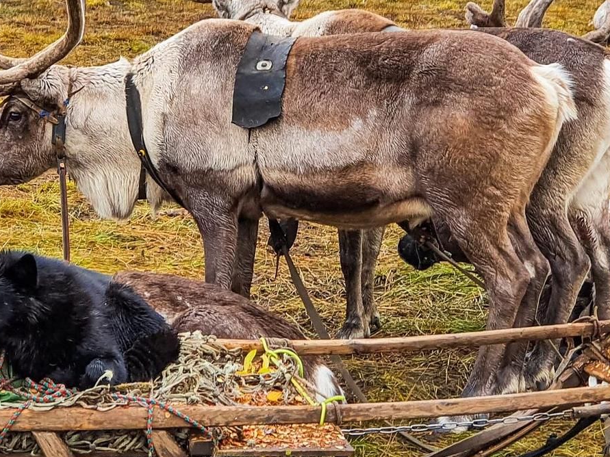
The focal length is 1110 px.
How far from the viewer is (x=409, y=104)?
5.13 m

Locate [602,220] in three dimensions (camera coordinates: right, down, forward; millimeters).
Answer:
(1534, -48, 5927)

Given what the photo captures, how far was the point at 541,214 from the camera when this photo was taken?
18.8ft

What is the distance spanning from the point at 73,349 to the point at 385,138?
2051 millimetres

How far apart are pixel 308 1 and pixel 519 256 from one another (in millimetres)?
13231

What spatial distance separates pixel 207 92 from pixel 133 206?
862 millimetres

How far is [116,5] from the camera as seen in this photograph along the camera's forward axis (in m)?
17.6

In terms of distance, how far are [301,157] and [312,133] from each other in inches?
4.9

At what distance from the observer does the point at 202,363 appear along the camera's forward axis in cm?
380

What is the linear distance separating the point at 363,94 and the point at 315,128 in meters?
0.28

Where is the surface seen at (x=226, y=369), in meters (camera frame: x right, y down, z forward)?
(-0.27, 0.47, 3.80)

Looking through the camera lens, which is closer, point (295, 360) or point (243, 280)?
point (295, 360)

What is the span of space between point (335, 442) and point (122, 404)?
691 mm

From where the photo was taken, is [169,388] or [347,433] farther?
[347,433]

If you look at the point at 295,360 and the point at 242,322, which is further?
the point at 242,322

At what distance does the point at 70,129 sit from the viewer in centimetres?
581

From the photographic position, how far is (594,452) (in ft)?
17.3

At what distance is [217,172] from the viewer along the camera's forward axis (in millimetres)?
5445

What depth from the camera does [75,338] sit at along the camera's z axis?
12.0 feet

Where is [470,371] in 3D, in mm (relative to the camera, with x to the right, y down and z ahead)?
(863, 742, 6030)

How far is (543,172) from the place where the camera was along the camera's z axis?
5656 mm

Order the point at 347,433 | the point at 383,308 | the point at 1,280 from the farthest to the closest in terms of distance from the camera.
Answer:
the point at 383,308 → the point at 347,433 → the point at 1,280

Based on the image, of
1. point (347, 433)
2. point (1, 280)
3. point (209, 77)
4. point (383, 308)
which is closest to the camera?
point (1, 280)
